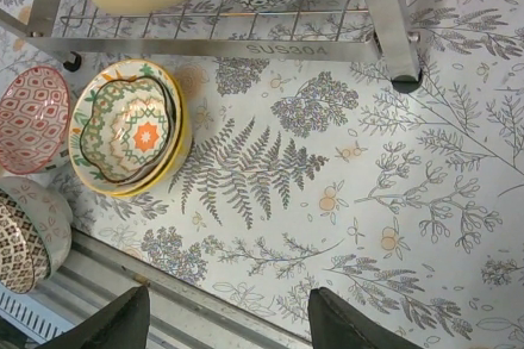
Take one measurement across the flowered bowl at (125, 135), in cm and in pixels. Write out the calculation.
Real size ≈ 9.6 cm
Opposite edges: (110, 178), (146, 79)
Size in the image = √((146 - 110)² + (178 - 79)²) = 105 px
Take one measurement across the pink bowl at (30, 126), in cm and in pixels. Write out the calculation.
Real size ≈ 11.5 cm
Opposite edges: (31, 68), (31, 173)
Size in the image = 173 - 68 = 105 px
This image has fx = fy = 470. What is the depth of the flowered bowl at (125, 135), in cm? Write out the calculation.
Depth = focal length × real size / size in the image = 470 × 9.6 / 105 = 43.0 cm
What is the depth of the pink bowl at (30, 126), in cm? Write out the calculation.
Depth = focal length × real size / size in the image = 470 × 11.5 / 105 = 51.5 cm
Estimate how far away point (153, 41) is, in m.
0.475
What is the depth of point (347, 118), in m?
0.382
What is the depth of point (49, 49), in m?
0.505
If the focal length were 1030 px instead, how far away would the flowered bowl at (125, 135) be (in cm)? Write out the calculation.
Depth = focal length × real size / size in the image = 1030 × 9.6 / 105 = 94.2 cm
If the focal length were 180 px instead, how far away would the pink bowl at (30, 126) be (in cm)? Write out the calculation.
Depth = focal length × real size / size in the image = 180 × 11.5 / 105 = 19.7 cm
